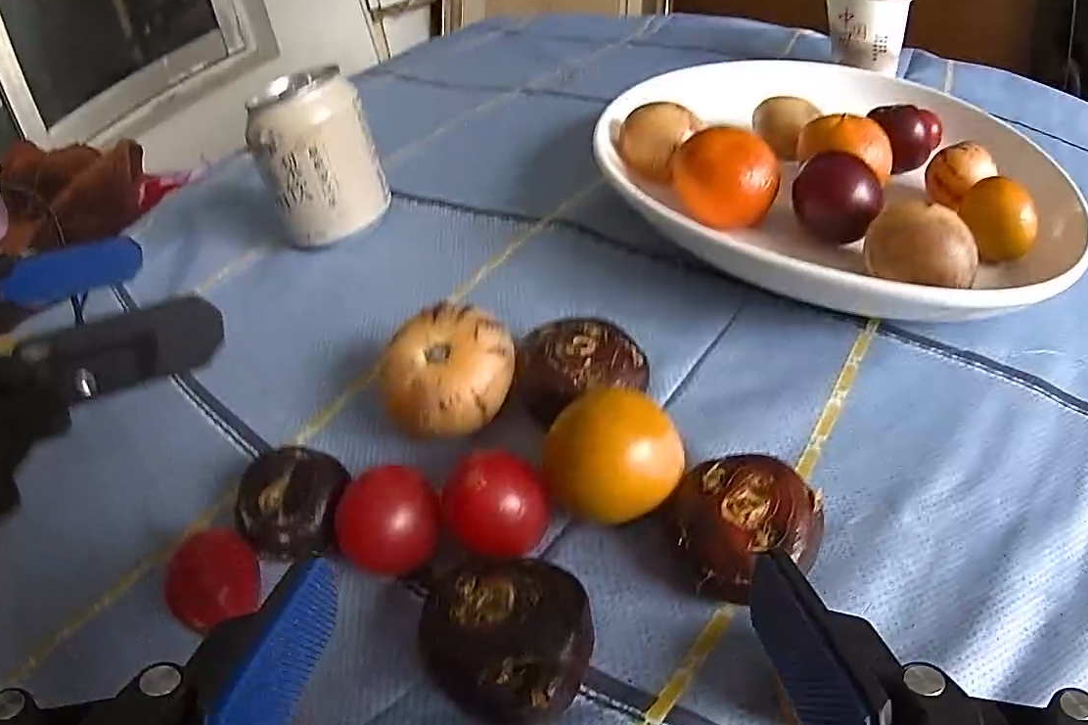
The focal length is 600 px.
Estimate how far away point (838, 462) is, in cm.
17.1
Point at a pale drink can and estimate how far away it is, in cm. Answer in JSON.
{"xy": [318, 170], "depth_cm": 27.4}
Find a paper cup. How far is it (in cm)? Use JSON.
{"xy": [866, 23], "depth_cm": 34.2}
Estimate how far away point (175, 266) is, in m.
0.333
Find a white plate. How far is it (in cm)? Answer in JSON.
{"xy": [837, 293], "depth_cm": 18.3}
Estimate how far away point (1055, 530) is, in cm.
13.6
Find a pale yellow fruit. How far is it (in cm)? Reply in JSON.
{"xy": [447, 371], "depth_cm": 18.4}
